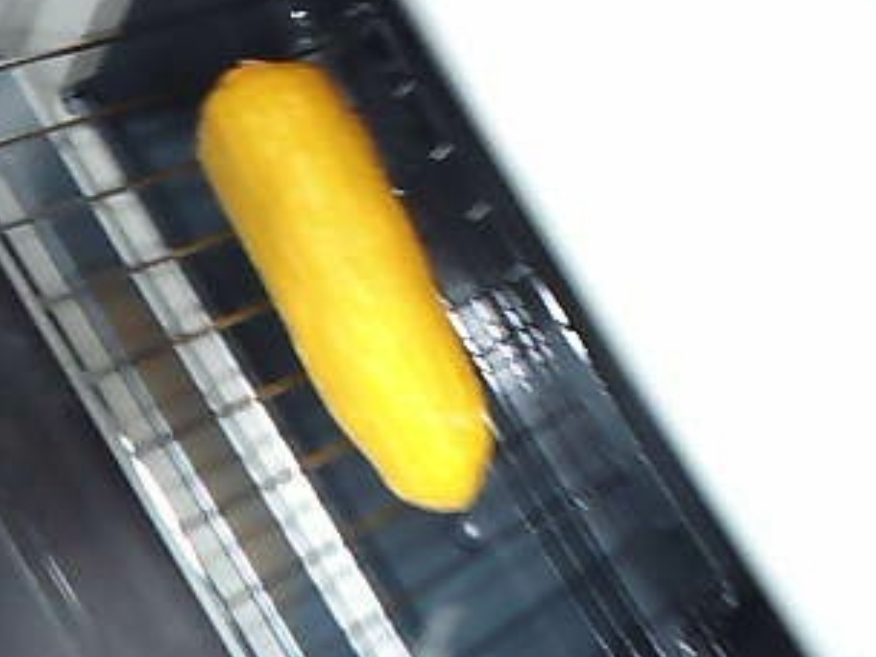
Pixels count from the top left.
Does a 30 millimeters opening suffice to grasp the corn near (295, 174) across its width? no
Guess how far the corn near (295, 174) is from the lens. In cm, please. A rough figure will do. approximately 35 centimeters
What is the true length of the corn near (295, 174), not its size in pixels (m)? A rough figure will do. approximately 0.13 meters
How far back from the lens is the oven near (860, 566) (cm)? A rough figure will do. approximately 26 centimeters
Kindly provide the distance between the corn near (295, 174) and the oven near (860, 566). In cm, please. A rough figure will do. approximately 18 centimeters
